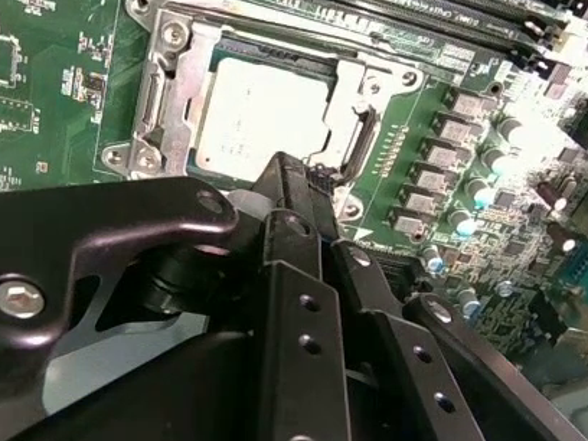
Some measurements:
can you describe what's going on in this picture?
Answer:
a black robot gripper is reaching over a green circuit board, with its fingers close to a metal-framed socket. there are long dark slots along the top and lots of small components on the right. the light is pretty bright toward the upper right.
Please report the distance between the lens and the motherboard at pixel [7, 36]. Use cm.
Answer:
18.0 cm
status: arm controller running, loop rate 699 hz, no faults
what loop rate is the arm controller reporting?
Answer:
699 hz
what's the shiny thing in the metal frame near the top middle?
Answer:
a computer processor in its socket
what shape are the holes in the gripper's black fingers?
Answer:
they're small and round.
